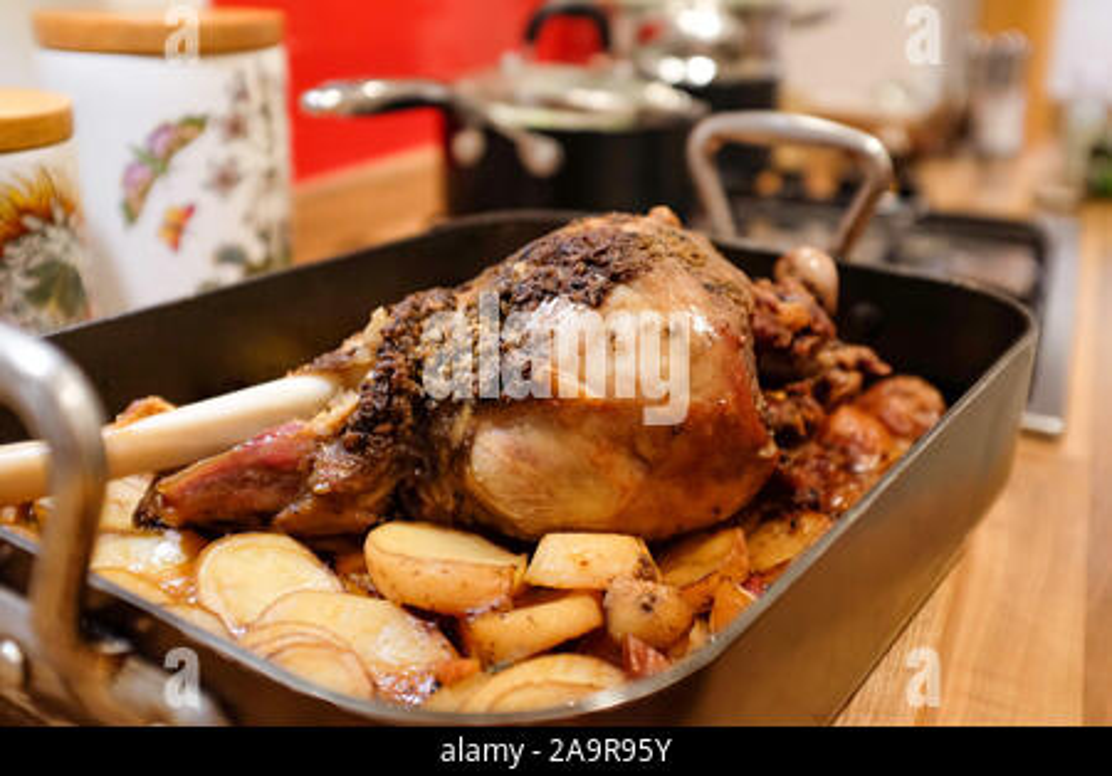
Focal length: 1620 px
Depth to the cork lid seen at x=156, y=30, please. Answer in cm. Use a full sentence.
The estimated depth of the cork lid seen at x=156, y=30 from the camera is 68.1 centimetres.
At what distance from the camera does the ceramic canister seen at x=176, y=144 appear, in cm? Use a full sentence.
Along the camera's viewing axis, the ceramic canister seen at x=176, y=144 is 70.3 centimetres out.
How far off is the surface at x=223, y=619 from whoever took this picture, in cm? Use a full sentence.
The distance from the camera to the surface at x=223, y=619 is 52.2 centimetres.
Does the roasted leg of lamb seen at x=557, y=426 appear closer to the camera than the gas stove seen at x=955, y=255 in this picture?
Yes
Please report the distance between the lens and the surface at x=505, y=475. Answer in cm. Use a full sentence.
The camera is separated from the surface at x=505, y=475 by 53.3 centimetres.
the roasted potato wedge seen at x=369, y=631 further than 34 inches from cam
No
